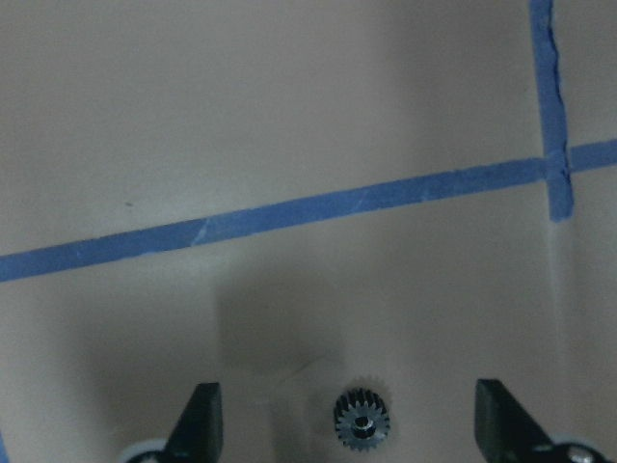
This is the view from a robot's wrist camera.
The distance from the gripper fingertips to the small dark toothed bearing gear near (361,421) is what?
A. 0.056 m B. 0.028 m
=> B
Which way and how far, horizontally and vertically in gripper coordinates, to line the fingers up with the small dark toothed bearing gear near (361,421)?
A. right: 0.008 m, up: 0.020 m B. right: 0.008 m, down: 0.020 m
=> B
